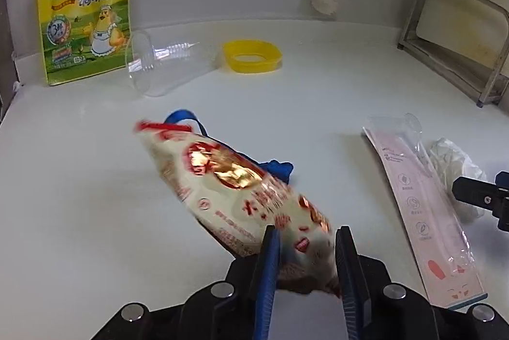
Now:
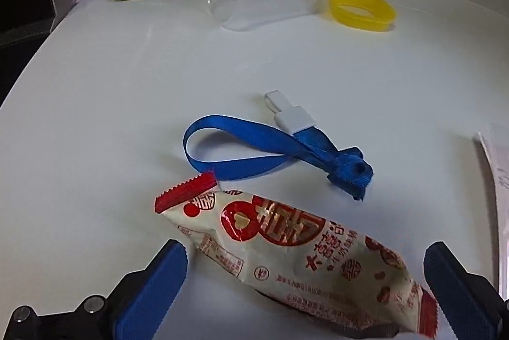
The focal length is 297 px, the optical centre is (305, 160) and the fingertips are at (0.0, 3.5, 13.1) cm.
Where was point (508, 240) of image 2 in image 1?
[404, 197]
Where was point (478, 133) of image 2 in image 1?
[363, 128]
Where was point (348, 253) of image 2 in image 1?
[282, 206]
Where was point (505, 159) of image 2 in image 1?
[391, 141]
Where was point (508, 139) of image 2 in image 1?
[389, 125]
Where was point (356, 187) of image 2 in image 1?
[282, 174]
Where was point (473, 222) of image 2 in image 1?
[372, 192]
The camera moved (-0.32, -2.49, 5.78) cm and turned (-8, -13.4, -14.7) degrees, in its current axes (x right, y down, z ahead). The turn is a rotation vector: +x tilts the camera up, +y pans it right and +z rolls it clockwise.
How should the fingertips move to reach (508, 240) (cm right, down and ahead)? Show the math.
Match in image 1: (404, 197)
Lens distortion: too large to triangulate
Estimated depth ≈ 14.7 cm
Right of the camera ≈ 12.5 cm
Down from the camera ≈ 4.9 cm
Offset = (right, down, depth) - fingertips = (12.5, 4.9, 14.7) - (0.0, 3.5, 13.1) = (12.5, 1.4, 1.6) cm
If I closed now, would that point be between the fingertips? no
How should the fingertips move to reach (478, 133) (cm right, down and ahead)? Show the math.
Match in image 1: (363, 128)
Lens distortion: too large to triangulate
Estimated depth ≈ 20.1 cm
Right of the camera ≈ 13.4 cm
Down from the camera ≈ -2.1 cm
Offset = (right, down, depth) - fingertips = (13.4, -2.1, 20.1) - (0.0, 3.5, 13.1) = (13.4, -5.6, 7.0) cm
If I closed now, would that point be between the fingertips? no
